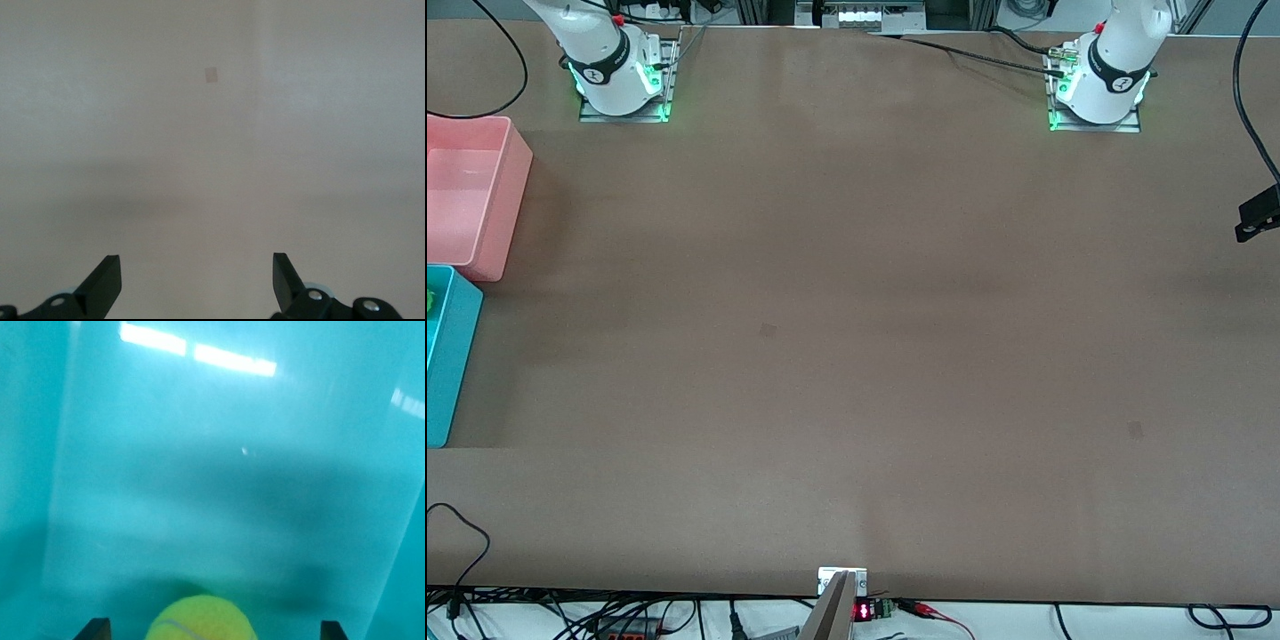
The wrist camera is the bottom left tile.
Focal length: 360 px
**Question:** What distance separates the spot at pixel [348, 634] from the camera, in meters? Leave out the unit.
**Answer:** 0.234

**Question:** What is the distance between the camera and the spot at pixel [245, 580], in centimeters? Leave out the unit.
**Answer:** 22.9

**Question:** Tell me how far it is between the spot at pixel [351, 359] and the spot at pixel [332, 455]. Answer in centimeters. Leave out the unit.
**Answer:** 5.5

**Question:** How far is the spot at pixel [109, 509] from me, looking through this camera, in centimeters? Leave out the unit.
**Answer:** 22.2

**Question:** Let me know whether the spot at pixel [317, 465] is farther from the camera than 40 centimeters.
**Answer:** no

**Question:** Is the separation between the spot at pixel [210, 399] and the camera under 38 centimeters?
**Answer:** yes

